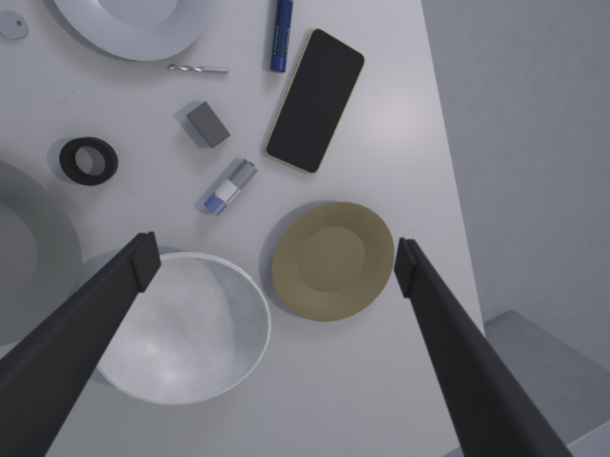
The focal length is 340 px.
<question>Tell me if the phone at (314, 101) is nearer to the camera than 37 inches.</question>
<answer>Yes.</answer>
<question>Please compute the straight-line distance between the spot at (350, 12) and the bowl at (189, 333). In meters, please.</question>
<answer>0.43 meters.</answer>
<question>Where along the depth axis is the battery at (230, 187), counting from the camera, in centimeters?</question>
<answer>38 centimeters.</answer>
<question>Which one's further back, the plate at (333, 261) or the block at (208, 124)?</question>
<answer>The plate.</answer>
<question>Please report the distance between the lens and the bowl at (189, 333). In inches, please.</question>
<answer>17 inches.</answer>
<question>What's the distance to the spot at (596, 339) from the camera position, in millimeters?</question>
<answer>1870 millimeters.</answer>
